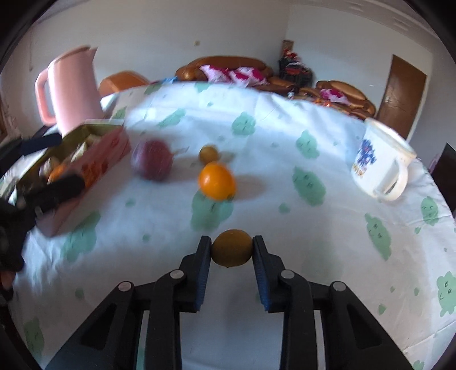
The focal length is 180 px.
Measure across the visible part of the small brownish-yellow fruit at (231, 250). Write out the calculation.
Real span ≈ 2.5 cm
Endpoints: (231, 229), (231, 267)
Span in the image = 267 − 229 = 38 px
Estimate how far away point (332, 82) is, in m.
2.555
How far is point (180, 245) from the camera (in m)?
0.142
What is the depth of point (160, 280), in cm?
7.0
